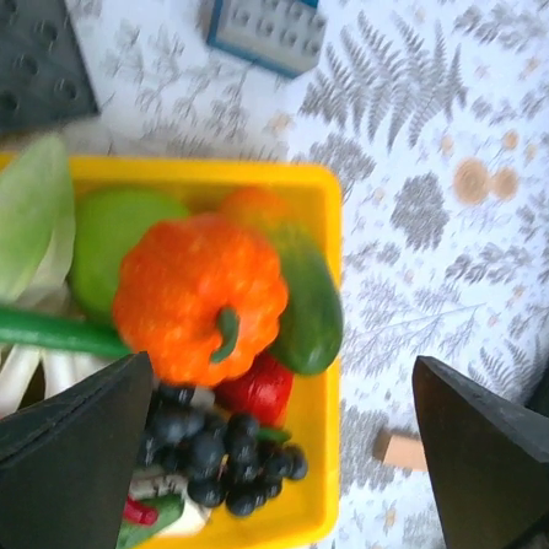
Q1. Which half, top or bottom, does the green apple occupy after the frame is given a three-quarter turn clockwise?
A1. Bottom

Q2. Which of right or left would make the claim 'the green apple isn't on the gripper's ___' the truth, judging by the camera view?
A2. Right

